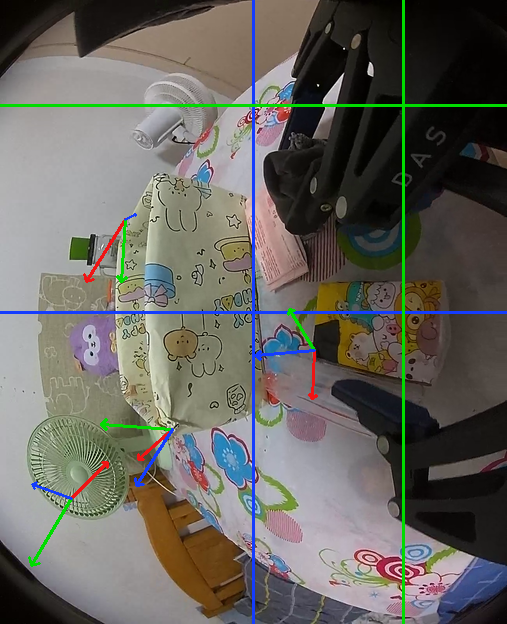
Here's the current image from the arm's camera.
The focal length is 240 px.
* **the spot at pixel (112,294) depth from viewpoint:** 45 centimeters
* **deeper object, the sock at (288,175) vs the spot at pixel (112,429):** the spot at pixel (112,429)
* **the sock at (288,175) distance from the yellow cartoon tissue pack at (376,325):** 9 centimeters
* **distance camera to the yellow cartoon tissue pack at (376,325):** 11 centimeters
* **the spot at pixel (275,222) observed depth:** 18 centimeters
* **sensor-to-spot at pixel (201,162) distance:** 31 centimeters
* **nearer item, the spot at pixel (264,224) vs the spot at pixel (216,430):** the spot at pixel (264,224)
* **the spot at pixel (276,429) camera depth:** 19 centimeters
